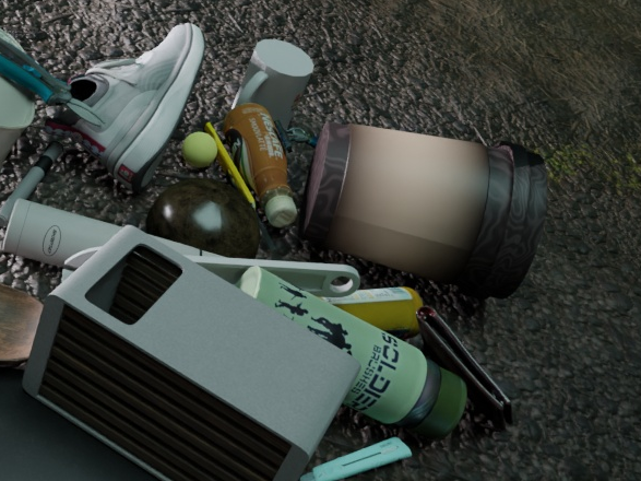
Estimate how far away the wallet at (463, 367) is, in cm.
95.9
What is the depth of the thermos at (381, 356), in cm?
90.2
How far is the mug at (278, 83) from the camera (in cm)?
121.4
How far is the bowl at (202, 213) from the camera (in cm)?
103.4
